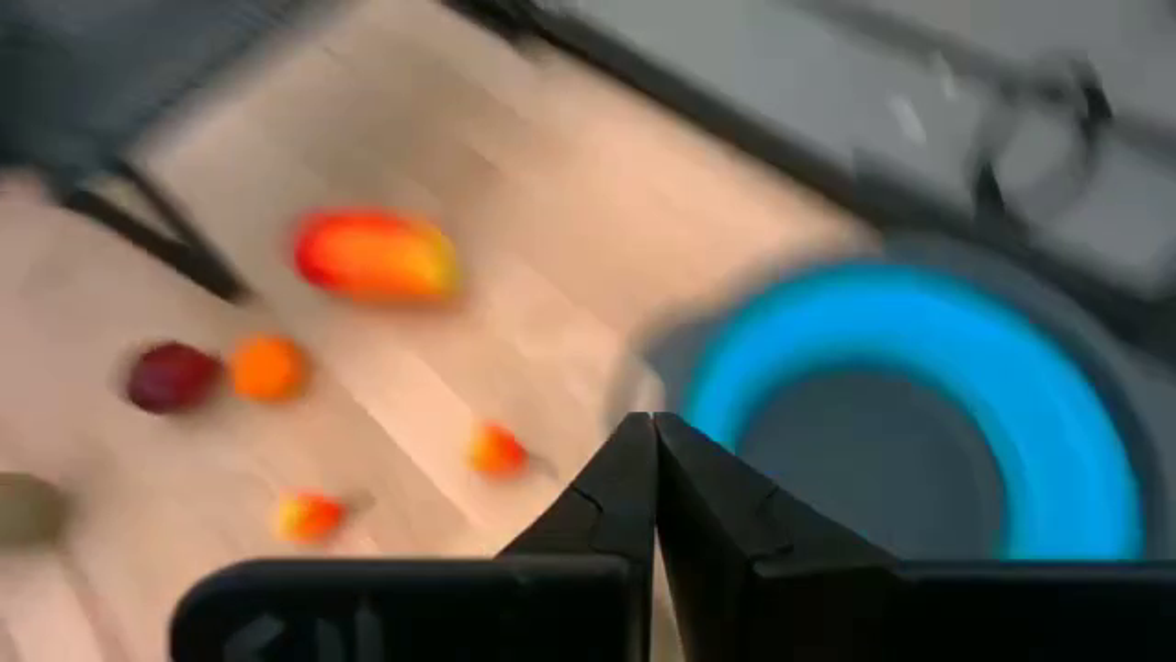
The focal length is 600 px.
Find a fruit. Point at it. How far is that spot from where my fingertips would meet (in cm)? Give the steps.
Where the fingertips would meet: at (647, 435), depth ≈ 10.9 cm
Fruit: at (173, 376), depth ≈ 37.2 cm
Forward = object depth - fingertip depth = 37.2 - 10.9 = 26.3 cm
Right of the fingertips ≈ -27.4 cm
Down from the fingertips ≈ 0.8 cm
Distance = √(forward² + right² + down²) = √(26.3² + (-27.4)² + 0.8²) = 38.0 cm
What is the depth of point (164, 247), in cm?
36.6
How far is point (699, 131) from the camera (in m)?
0.436
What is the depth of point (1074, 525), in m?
0.274
